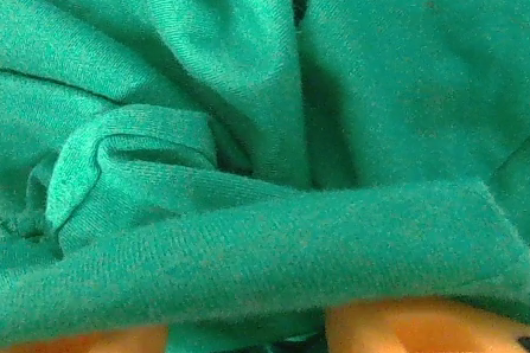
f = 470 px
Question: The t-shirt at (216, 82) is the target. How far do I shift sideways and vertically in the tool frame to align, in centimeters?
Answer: left: 0.7, up: 3.3

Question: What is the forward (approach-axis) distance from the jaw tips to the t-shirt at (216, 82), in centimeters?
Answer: 2.9

